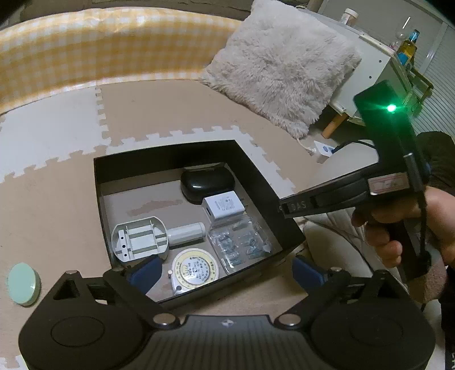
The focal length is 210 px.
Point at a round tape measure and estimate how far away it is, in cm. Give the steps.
Location: (194, 269)
Edge pixels: (170, 276), (215, 260)
Span in the image = sqrt((215 - 170)**2 + (276 - 260)**2) = 48 px
True span ~ 5.2 cm
Distance from the camera = focal length * true span / span in the image = 210 * 5.2 / 48 = 22.8 cm
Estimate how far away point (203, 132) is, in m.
0.408
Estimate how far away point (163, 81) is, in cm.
52.2
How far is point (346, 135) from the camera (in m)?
0.663
